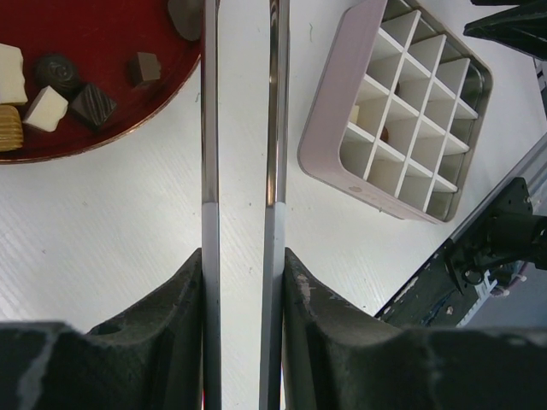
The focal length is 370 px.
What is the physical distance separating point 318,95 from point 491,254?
1.148 ft

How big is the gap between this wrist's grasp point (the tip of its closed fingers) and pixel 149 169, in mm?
169

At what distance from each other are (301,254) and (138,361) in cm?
33.1

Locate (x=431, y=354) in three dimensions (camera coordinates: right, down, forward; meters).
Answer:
(0.014, 0.013, 0.034)

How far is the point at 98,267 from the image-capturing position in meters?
0.27

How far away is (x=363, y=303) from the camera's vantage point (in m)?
0.42

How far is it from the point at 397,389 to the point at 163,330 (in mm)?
45

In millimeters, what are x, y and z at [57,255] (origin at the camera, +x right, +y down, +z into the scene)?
(-156, 37, 256)

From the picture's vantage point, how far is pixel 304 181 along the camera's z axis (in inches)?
14.48

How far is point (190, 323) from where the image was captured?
7.7 cm

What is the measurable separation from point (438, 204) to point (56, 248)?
36.3 centimetres

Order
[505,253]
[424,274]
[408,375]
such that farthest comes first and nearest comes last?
[505,253]
[424,274]
[408,375]

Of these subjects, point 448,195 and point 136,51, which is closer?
point 136,51

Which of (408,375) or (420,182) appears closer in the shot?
(408,375)

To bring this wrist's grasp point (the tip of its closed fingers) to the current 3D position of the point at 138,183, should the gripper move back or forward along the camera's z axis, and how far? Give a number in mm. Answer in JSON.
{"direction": "forward", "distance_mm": 134}

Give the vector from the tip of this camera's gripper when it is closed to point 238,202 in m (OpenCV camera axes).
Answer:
(-0.020, -0.021, 0.181)

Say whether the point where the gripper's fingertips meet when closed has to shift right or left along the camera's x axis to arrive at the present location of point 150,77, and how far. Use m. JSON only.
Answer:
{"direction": "left", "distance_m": 0.075}

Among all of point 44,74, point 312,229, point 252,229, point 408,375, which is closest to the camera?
point 408,375

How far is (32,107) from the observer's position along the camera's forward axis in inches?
8.86

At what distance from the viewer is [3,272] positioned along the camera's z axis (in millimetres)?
238

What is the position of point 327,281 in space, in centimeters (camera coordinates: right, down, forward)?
(5.6, 8.0, 39.3)

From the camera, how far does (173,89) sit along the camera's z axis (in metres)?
0.27

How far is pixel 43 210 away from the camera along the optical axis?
24.9cm

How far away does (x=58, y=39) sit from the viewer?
0.800 ft

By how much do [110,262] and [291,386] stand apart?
0.23m

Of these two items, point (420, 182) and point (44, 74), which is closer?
point (44, 74)

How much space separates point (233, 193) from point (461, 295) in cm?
37.3
